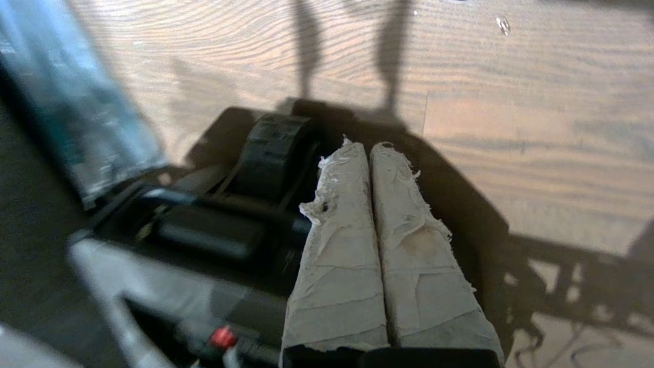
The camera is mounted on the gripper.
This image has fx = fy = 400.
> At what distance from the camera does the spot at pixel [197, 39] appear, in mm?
504 millimeters
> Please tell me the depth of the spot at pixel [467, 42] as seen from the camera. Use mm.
384 millimeters
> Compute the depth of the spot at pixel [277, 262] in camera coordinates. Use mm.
344 millimeters
